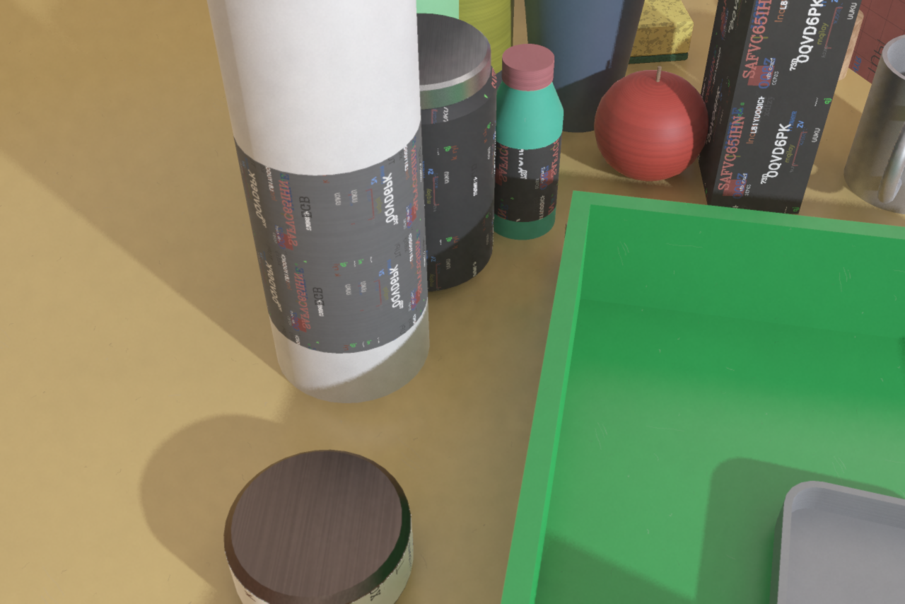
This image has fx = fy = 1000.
> Tell me the distance from the viewpoint to the bottle near x=527, y=143.
The bottle near x=527, y=143 sits about 59.1 cm away.
> Which is closer to the camera if you compare point x=453, y=448 and the can near x=320, y=532?
Going with the can near x=320, y=532.
> Report the depth value at point x=724, y=220.
Roughly 54.0 cm.
> How far is it from point x=382, y=271 over to the can near x=320, y=532?
They're about 12.7 cm apart.
> Estimate the distance that separates point x=724, y=220 and the bottle near x=527, y=143.
12.4 cm or so.
> Which would the camera see as farther away: point x=67, y=20 or point x=418, y=353?
point x=67, y=20
> Along the viewing direction, how far away is point x=382, y=271?
Somewhere near 49.0 cm.
> How far off is point x=67, y=20 from point x=418, y=353?
Straight line: 50.6 cm.
